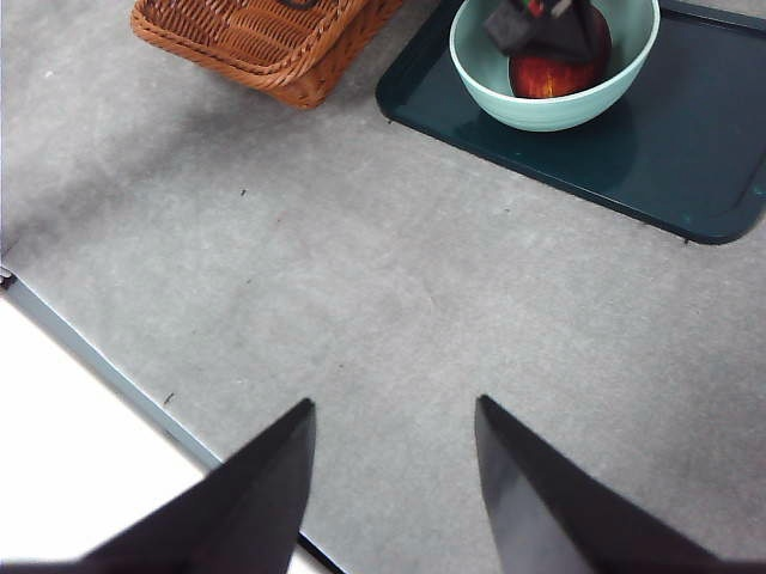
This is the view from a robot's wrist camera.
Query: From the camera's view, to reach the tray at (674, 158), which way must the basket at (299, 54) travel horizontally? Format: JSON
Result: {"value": "right"}
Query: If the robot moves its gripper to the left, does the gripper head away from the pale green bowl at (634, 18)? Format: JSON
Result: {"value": true}
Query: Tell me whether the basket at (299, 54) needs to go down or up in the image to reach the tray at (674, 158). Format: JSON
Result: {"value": "down"}
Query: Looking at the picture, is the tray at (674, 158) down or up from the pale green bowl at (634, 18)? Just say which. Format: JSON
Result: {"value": "down"}
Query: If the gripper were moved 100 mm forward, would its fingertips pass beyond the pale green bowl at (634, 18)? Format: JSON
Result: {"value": false}
